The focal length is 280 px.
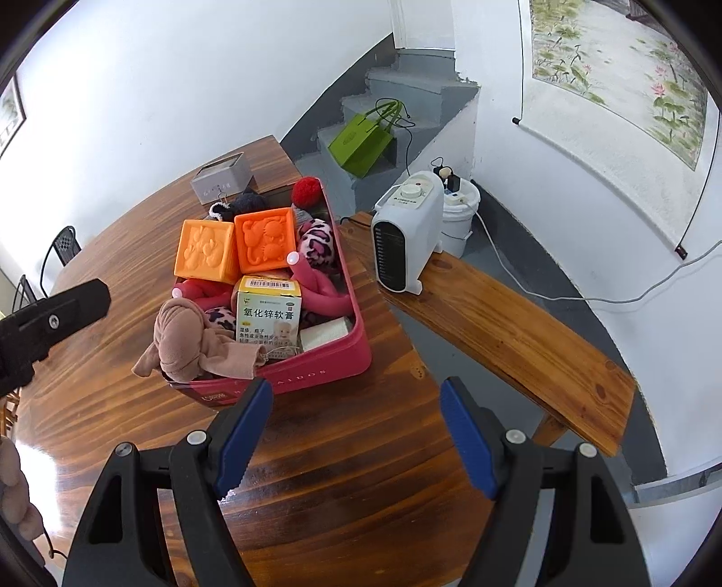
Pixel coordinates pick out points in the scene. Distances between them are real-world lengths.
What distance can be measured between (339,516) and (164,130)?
7.061 feet

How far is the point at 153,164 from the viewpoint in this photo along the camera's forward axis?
54.41 inches

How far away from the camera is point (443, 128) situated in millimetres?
1013

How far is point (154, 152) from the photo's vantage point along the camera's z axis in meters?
1.321

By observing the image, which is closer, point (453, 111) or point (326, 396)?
point (326, 396)

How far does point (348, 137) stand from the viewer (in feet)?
3.629

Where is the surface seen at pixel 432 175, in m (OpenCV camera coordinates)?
(0.175, -0.303, 0.566)

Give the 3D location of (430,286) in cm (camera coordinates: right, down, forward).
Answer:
(18.3, -5.3, 65.7)

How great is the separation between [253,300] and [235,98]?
1892mm

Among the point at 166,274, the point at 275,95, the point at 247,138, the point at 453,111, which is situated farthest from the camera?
the point at 247,138

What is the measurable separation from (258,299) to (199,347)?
0.054 m

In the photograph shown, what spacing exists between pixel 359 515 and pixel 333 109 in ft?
6.893

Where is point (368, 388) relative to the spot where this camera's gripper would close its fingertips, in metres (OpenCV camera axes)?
(0.009, 0.028, 0.086)

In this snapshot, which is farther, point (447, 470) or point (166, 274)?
point (166, 274)

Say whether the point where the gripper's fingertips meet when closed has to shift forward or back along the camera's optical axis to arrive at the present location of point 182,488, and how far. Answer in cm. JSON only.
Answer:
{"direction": "back", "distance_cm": 8.1}

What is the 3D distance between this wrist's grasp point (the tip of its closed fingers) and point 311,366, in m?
0.070

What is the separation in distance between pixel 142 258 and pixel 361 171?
3.139 ft

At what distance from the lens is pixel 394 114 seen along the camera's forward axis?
3.288 ft

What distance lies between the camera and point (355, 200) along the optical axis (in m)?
1.223

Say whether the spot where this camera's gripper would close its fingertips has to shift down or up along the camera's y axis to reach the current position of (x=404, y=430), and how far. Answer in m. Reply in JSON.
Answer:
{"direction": "down", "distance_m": 0.055}

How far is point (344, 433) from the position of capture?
19.7cm

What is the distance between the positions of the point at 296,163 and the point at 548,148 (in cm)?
162.5

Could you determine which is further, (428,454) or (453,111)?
(453,111)

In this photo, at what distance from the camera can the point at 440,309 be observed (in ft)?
2.016

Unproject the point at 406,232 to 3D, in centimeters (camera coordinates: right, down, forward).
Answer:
(9.3, -13.7, 48.9)

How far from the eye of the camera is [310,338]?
205mm

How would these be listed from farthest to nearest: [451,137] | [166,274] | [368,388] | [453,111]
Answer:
[451,137] > [453,111] > [166,274] > [368,388]
